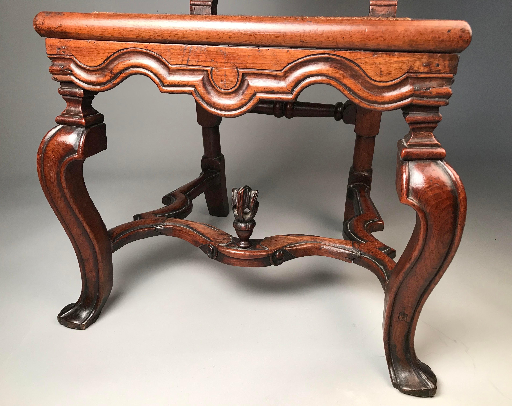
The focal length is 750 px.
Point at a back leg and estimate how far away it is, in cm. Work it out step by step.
Pixel: (213, 162)
Endpoints: (196, 102), (220, 216)
Size in pixels = sqrt((220 - 196)^2 + (216 - 102)^2) = 116 px
Actual size ≈ 22.2 cm
Distance = focal length * actual size / size in pixels = 750 * 22.2 / 116 = 143.5 cm
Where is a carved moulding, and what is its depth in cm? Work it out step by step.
Pixel: (266, 80)
Endpoints: (51, 70), (450, 83)
Size in pixels = sqrt((450 - 51)^2 + (83 - 70)^2) = 399 px
Actual size ≈ 48.4 cm
Distance = focal length * actual size / size in pixels = 750 * 48.4 / 399 = 91.0 cm
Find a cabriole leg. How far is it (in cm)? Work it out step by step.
Pixel: (422, 246)
Endpoints: (406, 391), (434, 109)
Size in pixels = sqrt((434 - 406)^2 + (391 - 109)^2) = 283 px
Actual size ≈ 34.3 cm
Distance = focal length * actual size / size in pixels = 750 * 34.3 / 283 = 90.9 cm
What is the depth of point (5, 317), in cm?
111.7
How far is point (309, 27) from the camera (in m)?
0.875
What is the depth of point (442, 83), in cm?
87.3
